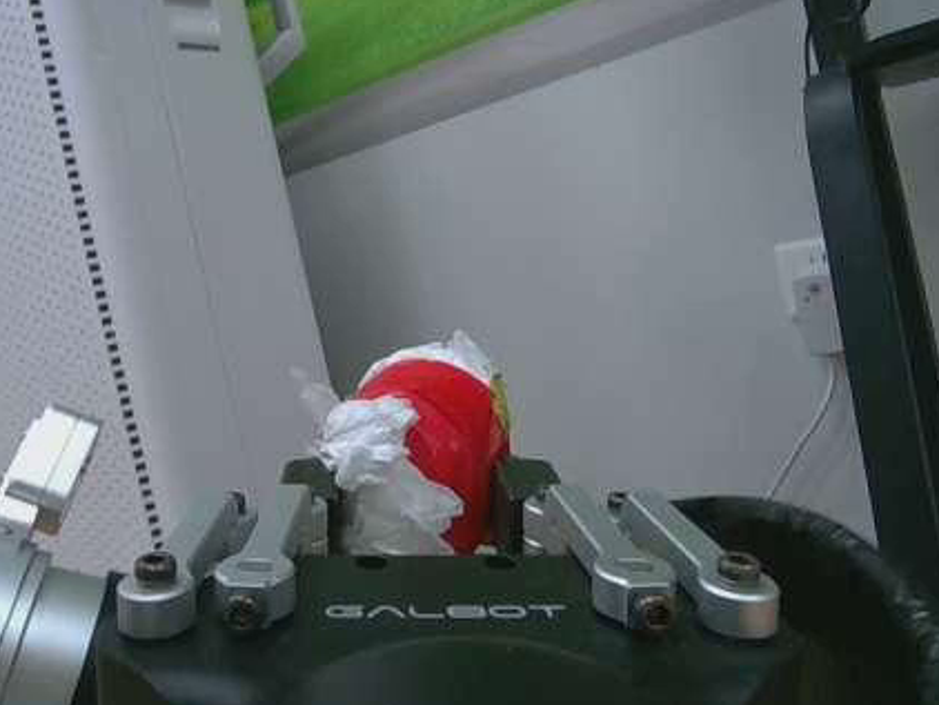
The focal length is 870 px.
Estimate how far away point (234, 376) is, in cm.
95.8
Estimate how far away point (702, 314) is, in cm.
101.3
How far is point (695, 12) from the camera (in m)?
0.965
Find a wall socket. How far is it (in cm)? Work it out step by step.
Location: (806, 283)
Endpoints: (797, 240), (818, 354)
Apparent span = √((818 - 797)² + (354 - 240)²) = 116 px
True span ≈ 12.3 cm
Distance = focal length × true span / apparent span = 870 × 12.3 / 116 = 92.2 cm
